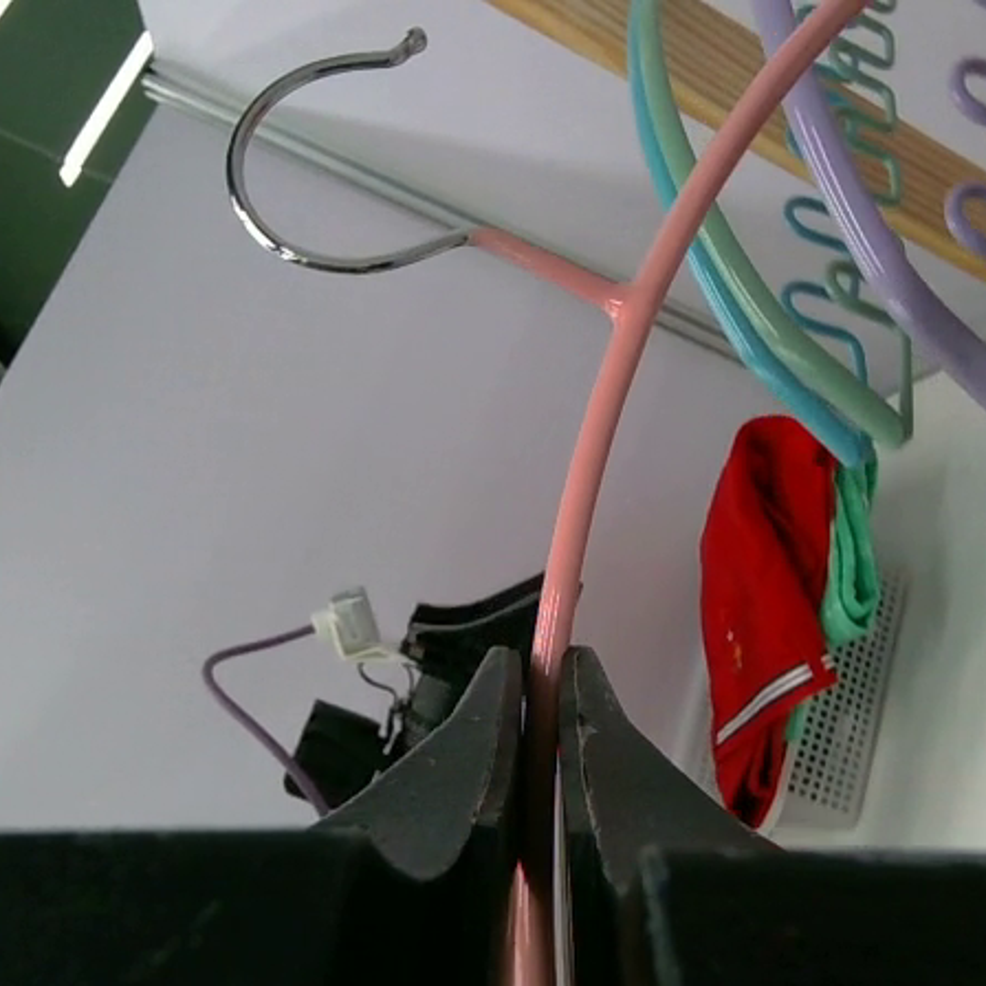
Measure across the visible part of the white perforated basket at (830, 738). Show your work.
Real size ≈ 26.7 cm
Edge pixels: (810, 829), (893, 571)
Size in the image = √((893 - 810)² + (829 - 571)²) = 271 px
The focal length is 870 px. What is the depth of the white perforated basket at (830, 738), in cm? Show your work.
Distance = focal length × real size / size in the image = 870 × 26.7 / 271 = 85.7 cm
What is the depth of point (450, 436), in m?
0.990
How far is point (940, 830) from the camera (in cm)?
69.6
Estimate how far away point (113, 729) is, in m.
0.852
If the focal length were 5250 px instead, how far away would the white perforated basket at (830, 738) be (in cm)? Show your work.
Distance = focal length × real size / size in the image = 5250 × 26.7 / 271 = 517.3 cm
